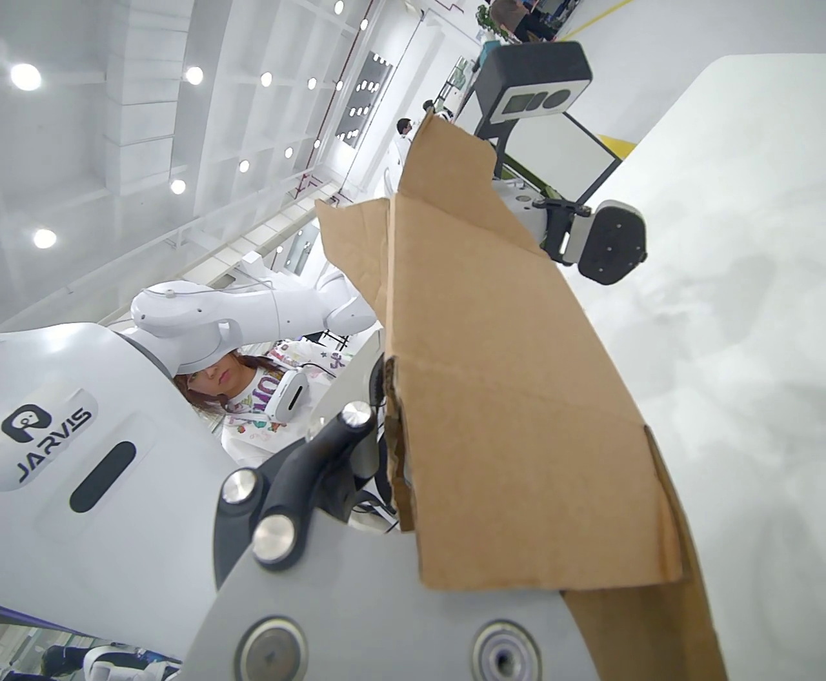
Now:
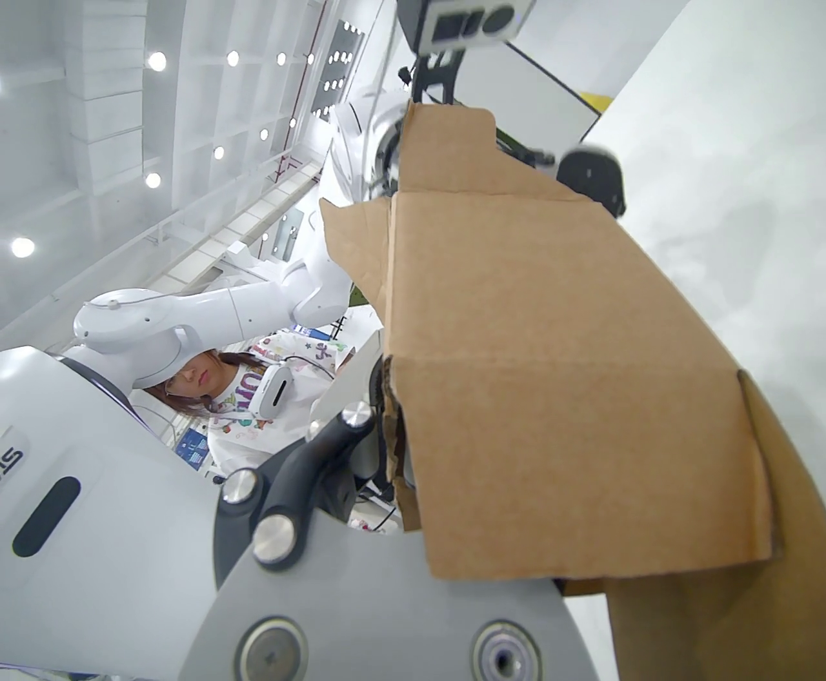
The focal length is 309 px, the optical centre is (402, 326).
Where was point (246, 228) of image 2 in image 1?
[262, 239]
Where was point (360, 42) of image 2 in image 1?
[387, 74]
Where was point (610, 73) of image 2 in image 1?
[626, 121]
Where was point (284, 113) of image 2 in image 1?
[309, 134]
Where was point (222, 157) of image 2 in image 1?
[247, 171]
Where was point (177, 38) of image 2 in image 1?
[215, 55]
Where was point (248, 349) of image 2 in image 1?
[266, 354]
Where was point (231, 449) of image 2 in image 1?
[245, 449]
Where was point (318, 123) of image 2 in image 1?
[341, 146]
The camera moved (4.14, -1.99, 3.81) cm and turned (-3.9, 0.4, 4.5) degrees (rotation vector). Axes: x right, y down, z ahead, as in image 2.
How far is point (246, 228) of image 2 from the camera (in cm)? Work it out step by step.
Match in image 1: (262, 239)
Lens distortion: small
Corrected for the turn = (262, 239) rotated by (3.9, -0.4, -4.5) degrees = (249, 227)
Parallax in x = 249 - 246 = 3 px, too small to triangulate
Depth by eye ≈ 591.6 cm
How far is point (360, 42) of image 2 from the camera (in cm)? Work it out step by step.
Match in image 1: (387, 74)
Lens distortion: too large to triangulate
Depth by eye ≈ 546.7 cm
